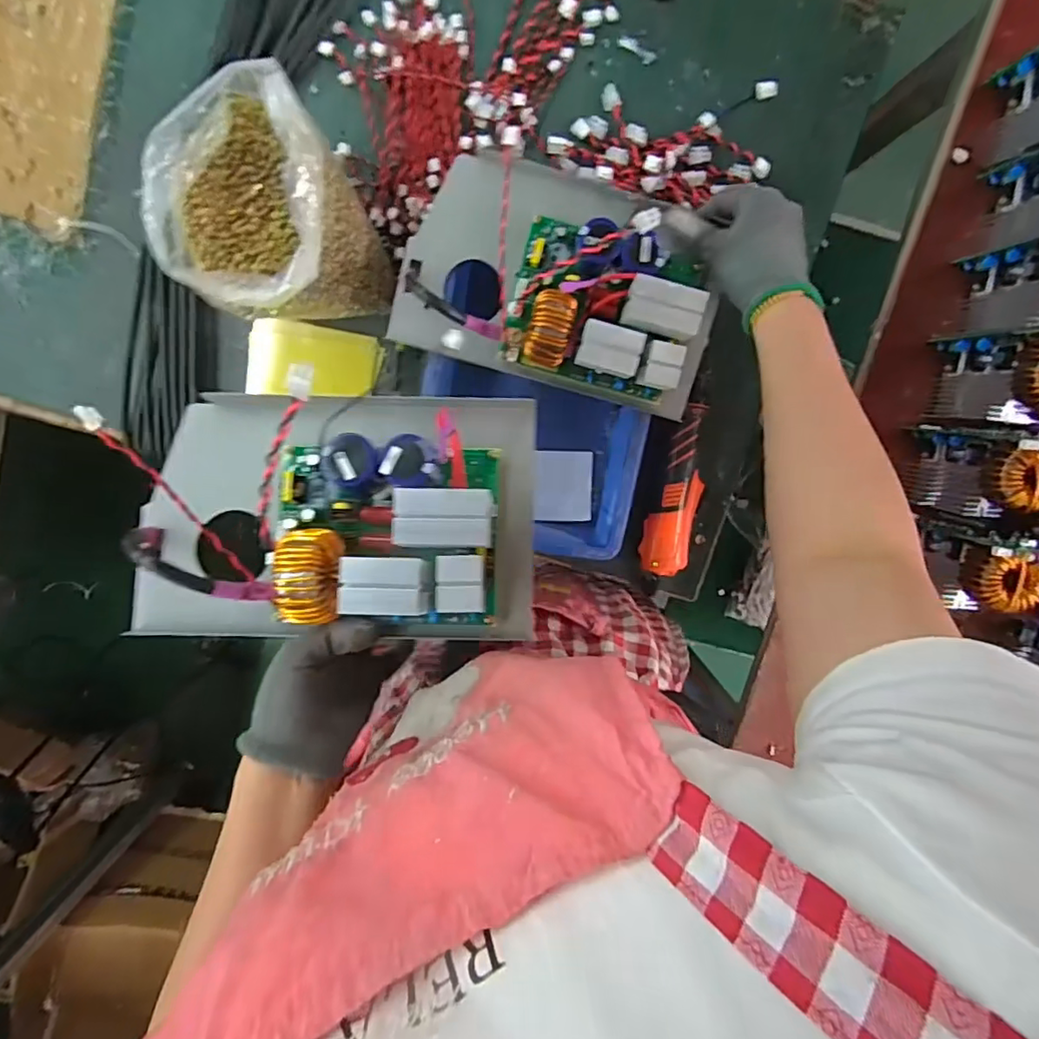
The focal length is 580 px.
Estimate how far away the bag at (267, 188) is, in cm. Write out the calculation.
Opposite edges: (267, 58), (267, 316)
True size ≈ 22.8 cm
Size in pixels = 316 − 58 = 258 px
Distance from the camera = focal length × true size ÷ size in pixels = 580 × 22.8 ÷ 258 = 51.3 cm
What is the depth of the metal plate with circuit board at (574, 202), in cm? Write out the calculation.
Opposite edges: (412, 237), (712, 321)
True size ≈ 25.6 cm
Size in pixels = √((712 − 412)² + (321 − 237)²) = 312 px
Distance from the camera = focal length × true size ÷ size in pixels = 580 × 25.6 ÷ 312 = 47.6 cm
